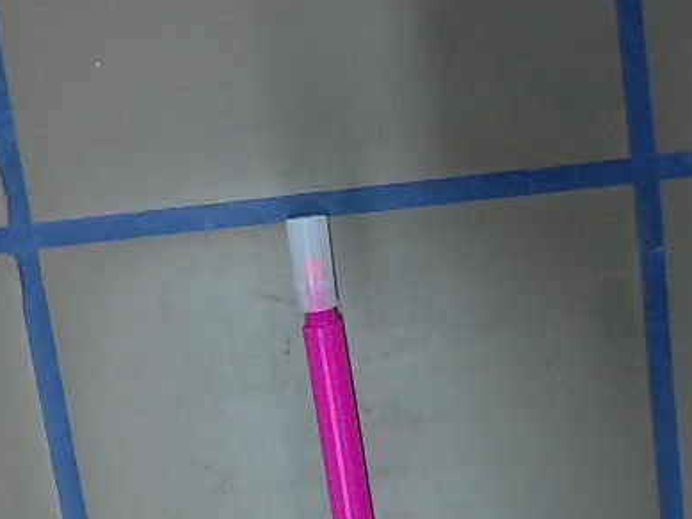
Judging by eye, the spot at <465, 175> is 311 mm from the camera.
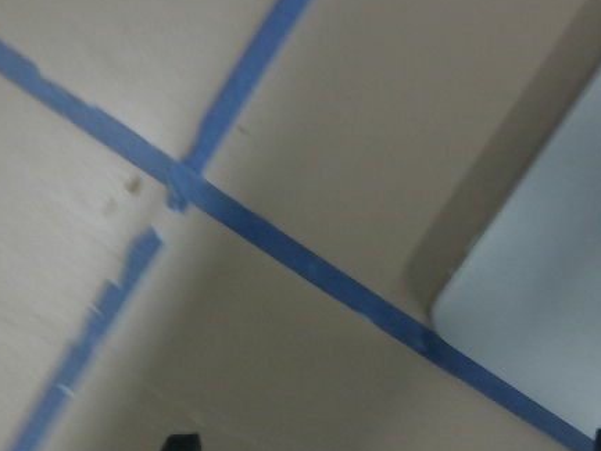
Judging by eye, the spot at <342, 351> is 245 mm from the camera.
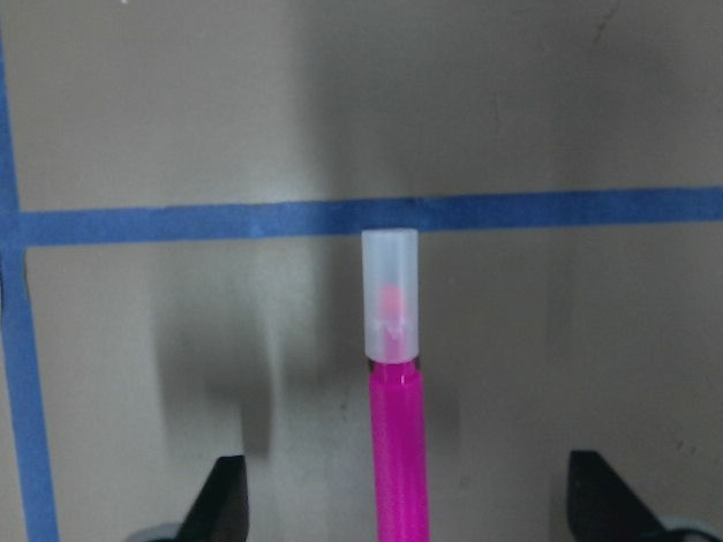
Judging by eye, the spot at <709, 290> is 159 mm from the camera.
